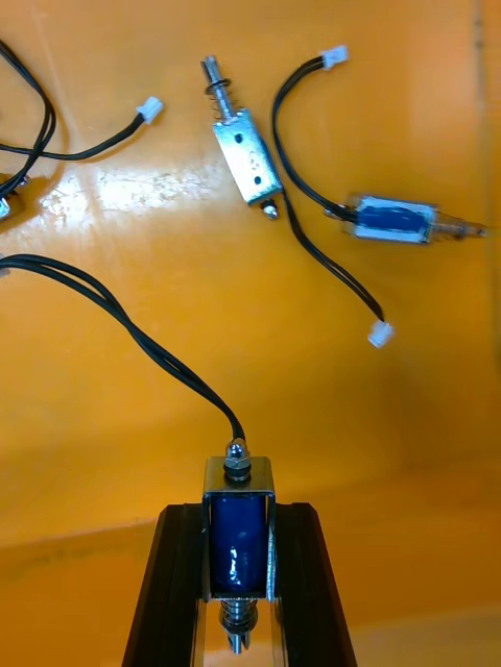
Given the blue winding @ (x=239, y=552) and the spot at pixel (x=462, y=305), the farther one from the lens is the spot at pixel (x=462, y=305).
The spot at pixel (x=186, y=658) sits 6.3 centimetres from the camera.
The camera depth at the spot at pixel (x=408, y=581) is 14.9 centimetres.
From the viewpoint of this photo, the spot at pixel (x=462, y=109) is 14.9 centimetres away.
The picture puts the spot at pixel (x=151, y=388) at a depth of 18.4 centimetres.
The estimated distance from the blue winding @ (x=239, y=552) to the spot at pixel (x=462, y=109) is 16.5 centimetres.
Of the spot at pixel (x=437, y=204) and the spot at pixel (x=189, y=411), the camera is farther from the spot at pixel (x=189, y=411).
